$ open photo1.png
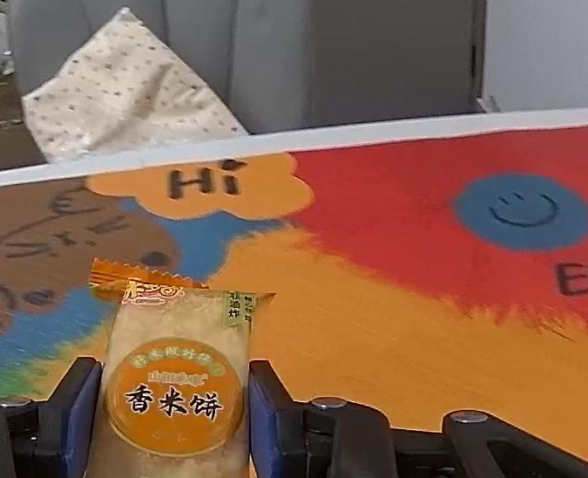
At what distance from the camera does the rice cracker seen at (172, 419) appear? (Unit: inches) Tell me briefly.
Depth: 4.8 inches.
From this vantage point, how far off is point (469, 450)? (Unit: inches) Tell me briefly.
3.5 inches or so.
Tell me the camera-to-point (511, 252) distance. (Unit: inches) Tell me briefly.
I'd estimate 14.6 inches.
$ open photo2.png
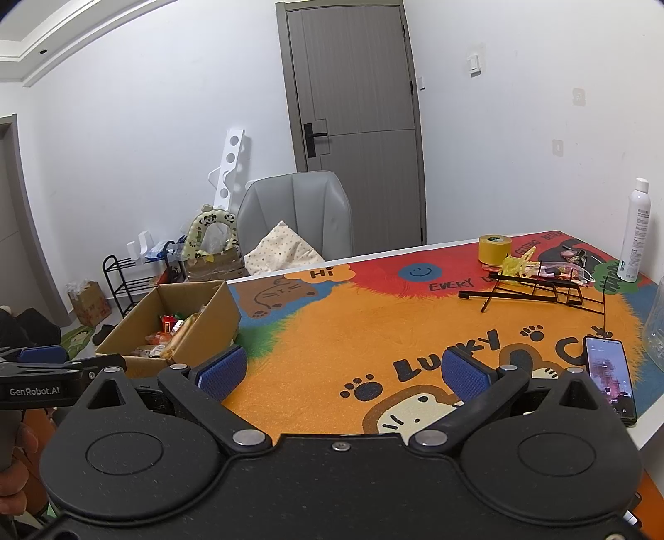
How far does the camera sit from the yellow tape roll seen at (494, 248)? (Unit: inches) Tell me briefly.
The camera is 24.2 inches from the yellow tape roll seen at (494, 248).
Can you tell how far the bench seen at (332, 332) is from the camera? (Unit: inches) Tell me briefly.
Depth: 19.5 inches.
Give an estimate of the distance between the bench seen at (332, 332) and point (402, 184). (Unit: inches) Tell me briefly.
71.3 inches
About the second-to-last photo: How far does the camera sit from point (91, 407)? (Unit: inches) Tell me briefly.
4.7 inches, roughly.
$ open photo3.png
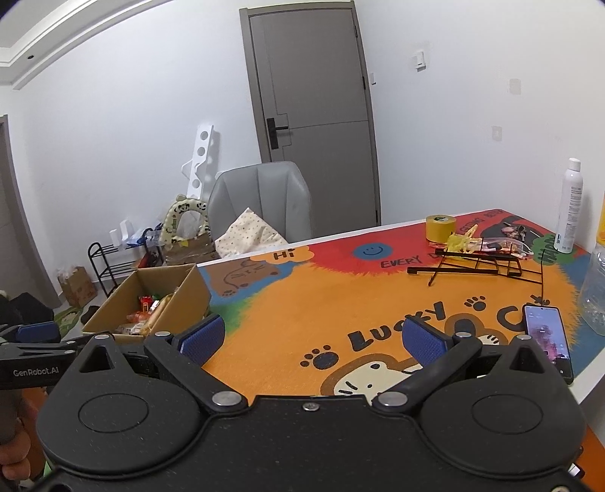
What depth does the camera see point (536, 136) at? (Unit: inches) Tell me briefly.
The camera is 23.4 inches from point (536, 136).
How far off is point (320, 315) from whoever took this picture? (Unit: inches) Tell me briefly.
Approximately 18.6 inches.
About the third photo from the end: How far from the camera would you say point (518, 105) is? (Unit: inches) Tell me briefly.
It's about 68.8 inches away.
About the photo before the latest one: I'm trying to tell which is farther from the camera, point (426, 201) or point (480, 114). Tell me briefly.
Point (426, 201), I'd say.
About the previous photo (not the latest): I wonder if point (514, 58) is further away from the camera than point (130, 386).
yes
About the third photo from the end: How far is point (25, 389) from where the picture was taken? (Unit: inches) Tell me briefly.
Approximately 11.7 inches.
